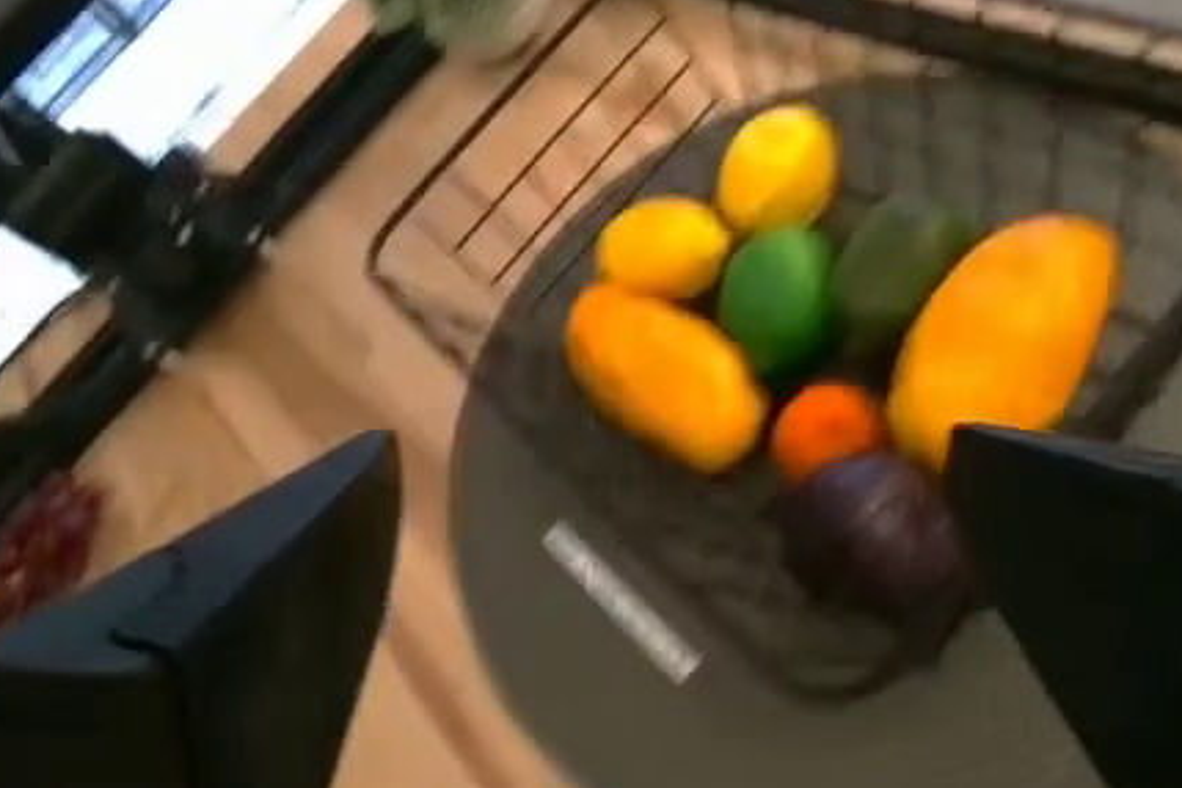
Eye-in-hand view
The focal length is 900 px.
the small orange fruit at (x=833, y=417) depth estimate = 14.0 inches
breadth of the darker green fruit at (x=778, y=268) = 1.8 inches
depth reading for the yellow lemon at (x=778, y=169) = 16.4 inches
